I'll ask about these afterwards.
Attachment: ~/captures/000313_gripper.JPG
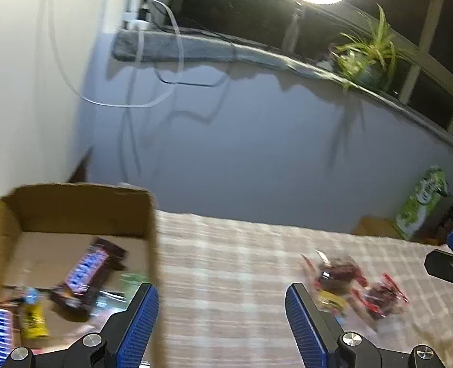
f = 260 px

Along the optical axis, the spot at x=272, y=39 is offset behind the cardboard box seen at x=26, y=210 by 1.04 m.
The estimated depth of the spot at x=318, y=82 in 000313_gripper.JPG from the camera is 0.64 m.
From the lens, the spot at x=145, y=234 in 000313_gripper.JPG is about 0.27 m away.
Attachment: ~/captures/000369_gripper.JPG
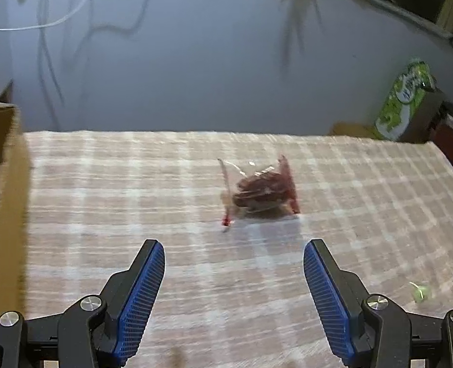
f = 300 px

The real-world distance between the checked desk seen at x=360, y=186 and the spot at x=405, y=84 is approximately 0.70 m.
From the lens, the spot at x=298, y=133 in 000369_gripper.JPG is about 0.92 m away.
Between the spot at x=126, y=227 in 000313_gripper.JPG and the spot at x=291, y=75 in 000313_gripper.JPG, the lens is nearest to the spot at x=126, y=227 in 000313_gripper.JPG.
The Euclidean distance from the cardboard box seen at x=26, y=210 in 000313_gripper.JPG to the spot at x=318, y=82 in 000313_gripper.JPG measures 0.69 m.
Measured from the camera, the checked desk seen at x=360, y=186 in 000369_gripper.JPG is 0.32 m away.
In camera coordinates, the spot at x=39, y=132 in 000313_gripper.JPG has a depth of 0.36 m.
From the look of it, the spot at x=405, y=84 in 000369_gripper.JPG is 0.78 m from the camera.
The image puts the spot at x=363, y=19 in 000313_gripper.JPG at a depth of 1.15 m.
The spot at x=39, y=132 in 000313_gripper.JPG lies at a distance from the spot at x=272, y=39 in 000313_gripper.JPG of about 1.27 m.
